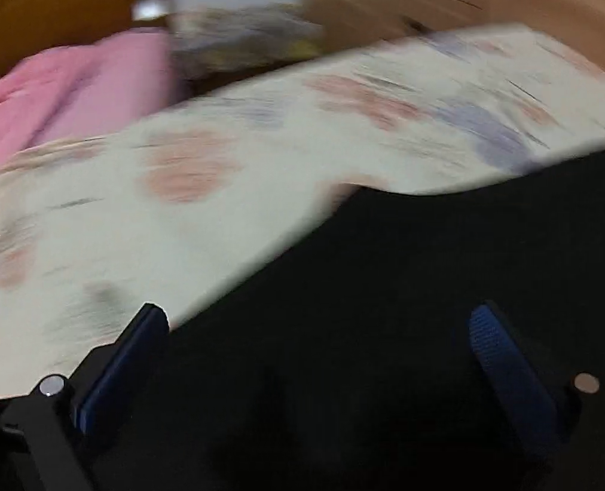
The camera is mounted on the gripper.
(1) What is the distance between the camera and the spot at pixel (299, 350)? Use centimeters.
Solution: 17.6 centimeters
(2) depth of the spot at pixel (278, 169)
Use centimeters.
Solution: 29.9 centimeters
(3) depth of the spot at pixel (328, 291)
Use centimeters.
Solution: 19.3 centimeters
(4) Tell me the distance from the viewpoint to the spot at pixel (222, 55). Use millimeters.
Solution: 1227 millimeters
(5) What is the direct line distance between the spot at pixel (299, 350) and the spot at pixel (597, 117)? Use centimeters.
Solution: 38.4 centimeters
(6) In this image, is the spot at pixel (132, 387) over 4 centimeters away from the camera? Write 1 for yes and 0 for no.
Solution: 1
